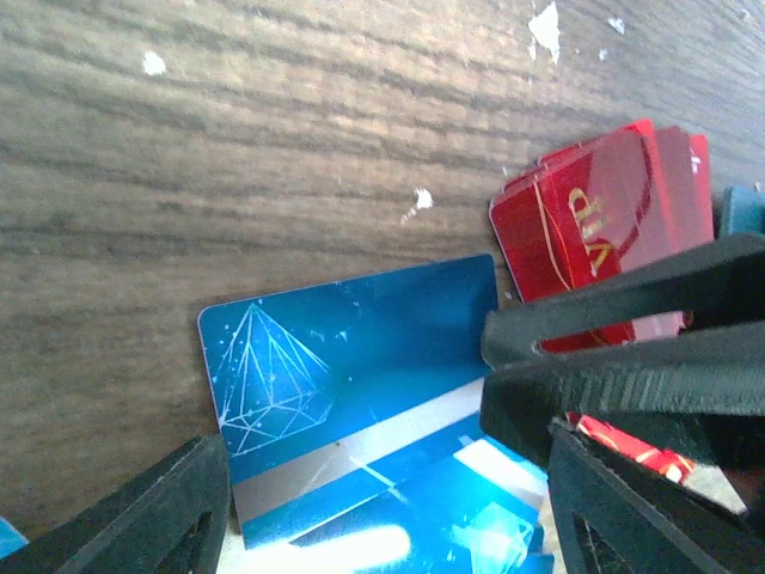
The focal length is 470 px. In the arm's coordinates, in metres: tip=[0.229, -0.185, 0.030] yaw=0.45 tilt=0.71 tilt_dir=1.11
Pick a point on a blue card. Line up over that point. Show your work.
Blue card: pixel (347, 382)
Where the gripper would land: (343, 435)
Error right in the picture ≈ 0.002 m
Error up in the picture ≈ 0.013 m
Picture right, in the arm's axes = (cos(yaw), sin(yaw)) = (cos(0.45), sin(0.45)) = (0.900, 0.435)
Picture up, in the arm's axes = (-sin(yaw), cos(yaw)) = (-0.435, 0.900)
Move = error right * picture right + error up * picture up = 0.002 * (0.900, 0.435) + 0.013 * (-0.435, 0.900) = (-0.004, 0.013) m
Target = tip + move = (0.229, -0.185) + (-0.004, 0.013) = (0.225, -0.172) m
Length of the move = sqrt((-0.004)^2 + 0.013^2) = 0.014 m
Lined up to begin with (within 0.02 m)? 0.014 < 0.02, so yes
